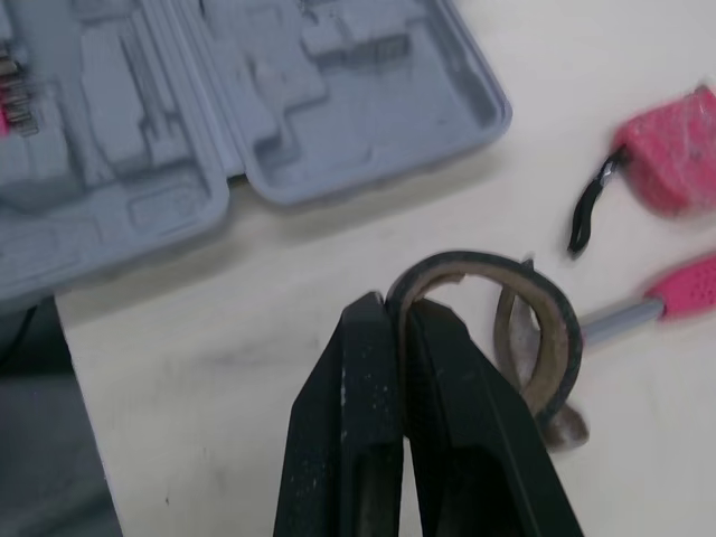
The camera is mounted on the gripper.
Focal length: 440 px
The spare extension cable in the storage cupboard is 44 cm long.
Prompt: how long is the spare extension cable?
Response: 44 cm

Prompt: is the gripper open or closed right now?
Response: It's nearly closed, with the jaws pinched together on the wall of a ring.

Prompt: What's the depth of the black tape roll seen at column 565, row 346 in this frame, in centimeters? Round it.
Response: 9 cm

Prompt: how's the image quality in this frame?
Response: Soft and a bit blurry, evenly lit

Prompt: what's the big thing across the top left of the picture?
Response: It's an open grey plastic tool case with moulded slots.

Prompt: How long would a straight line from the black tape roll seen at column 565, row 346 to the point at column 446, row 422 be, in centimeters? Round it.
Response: 4 cm

